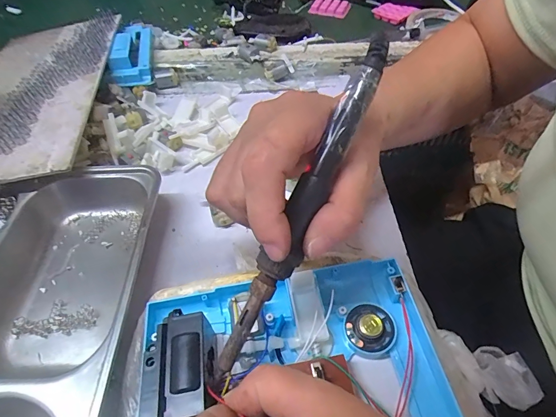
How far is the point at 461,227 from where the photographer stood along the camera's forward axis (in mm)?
904

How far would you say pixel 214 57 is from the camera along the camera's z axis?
1.511 feet

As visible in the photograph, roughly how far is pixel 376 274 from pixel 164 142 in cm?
24.7

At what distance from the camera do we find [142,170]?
29.9 centimetres

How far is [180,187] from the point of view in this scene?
342 mm

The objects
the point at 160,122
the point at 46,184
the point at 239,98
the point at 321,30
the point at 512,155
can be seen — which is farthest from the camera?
the point at 512,155

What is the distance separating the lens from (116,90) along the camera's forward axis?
1.305 ft

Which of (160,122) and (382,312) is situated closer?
(382,312)

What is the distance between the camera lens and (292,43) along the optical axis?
481mm

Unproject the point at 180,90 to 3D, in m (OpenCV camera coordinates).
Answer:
(-0.120, -0.145, 0.439)

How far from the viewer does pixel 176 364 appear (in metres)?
0.18

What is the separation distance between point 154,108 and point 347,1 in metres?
0.38

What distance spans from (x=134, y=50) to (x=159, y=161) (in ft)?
0.71

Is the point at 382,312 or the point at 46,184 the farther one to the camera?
the point at 46,184

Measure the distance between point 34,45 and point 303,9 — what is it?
0.39 metres

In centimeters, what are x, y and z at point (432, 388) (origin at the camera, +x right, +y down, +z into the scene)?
(8.4, 9.8, 19.3)

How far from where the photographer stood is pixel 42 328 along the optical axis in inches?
9.84

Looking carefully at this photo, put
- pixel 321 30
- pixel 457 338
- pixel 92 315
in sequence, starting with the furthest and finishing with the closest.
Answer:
pixel 321 30 → pixel 92 315 → pixel 457 338

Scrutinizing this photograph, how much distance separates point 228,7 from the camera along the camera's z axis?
1.851ft

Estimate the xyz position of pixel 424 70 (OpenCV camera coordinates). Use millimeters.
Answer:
(119, -113, 289)

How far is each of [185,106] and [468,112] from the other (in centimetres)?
29.4

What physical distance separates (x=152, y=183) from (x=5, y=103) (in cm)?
17.8

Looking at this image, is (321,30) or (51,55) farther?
(321,30)
